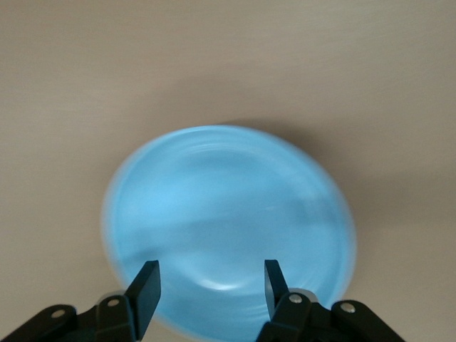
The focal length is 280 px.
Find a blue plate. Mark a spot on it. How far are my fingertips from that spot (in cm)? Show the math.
Where the fingertips would meet: pixel (211, 272), depth ≈ 16.4 cm
Blue plate: pixel (211, 201), depth ≈ 23.3 cm
Forward = object depth − fingertip depth = 23.3 − 16.4 = 6.9 cm
Right of the fingertips ≈ -0.5 cm
Down from the fingertips ≈ -3.5 cm
Total distance = √(forward² + right² + down²) = √(6.9² + (-0.5)² + (-3.5)²) = 7.8 cm
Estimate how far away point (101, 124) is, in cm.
23.5
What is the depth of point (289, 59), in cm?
19.4
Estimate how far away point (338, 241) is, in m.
0.202
